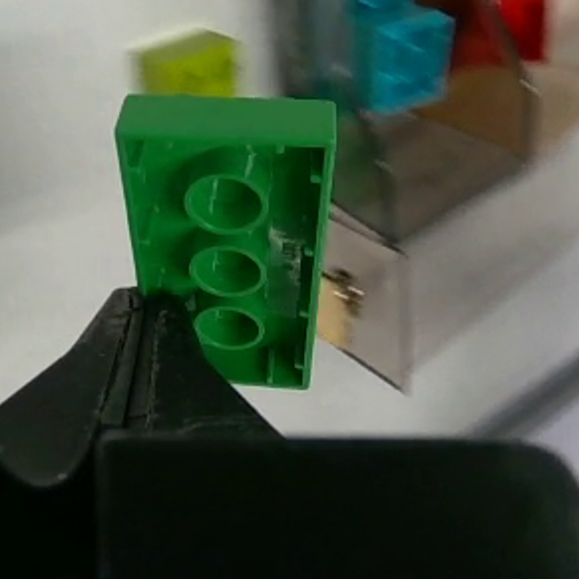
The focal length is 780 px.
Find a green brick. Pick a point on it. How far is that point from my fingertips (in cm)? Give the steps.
Where the fingertips would meet: pixel (148, 310), depth ≈ 14.9 cm
Green brick: pixel (227, 176), depth ≈ 11.5 cm
Ahead = object depth − fingertip depth = 11.5 − 14.9 = -3.4 cm
Right of the fingertips ≈ 1.3 cm
Down from the fingertips ≈ -2.4 cm
Total distance = √(ahead² + right² + down²) = √((-3.4)² + 1.3² + (-2.4)²) = 4.4 cm
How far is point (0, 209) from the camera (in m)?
0.26
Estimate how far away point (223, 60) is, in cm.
27.0
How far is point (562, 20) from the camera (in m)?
0.36
